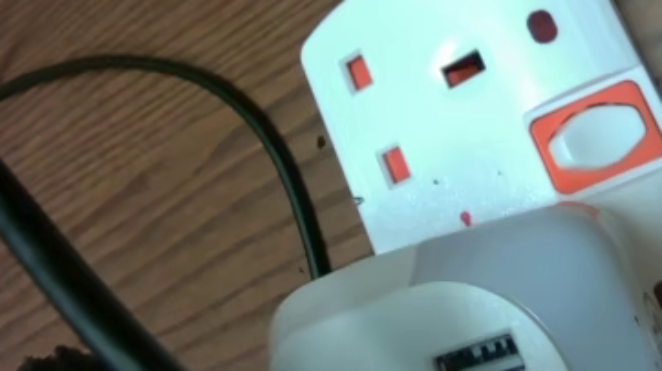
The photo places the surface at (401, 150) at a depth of 125 mm.
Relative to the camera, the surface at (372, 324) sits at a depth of 92 mm.
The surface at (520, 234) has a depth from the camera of 84 mm.
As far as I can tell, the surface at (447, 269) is 86 mm from the camera.
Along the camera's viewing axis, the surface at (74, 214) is 230 mm out.
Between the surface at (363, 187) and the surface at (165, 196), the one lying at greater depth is the surface at (165, 196).
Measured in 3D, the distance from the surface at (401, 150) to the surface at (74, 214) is 152 mm.
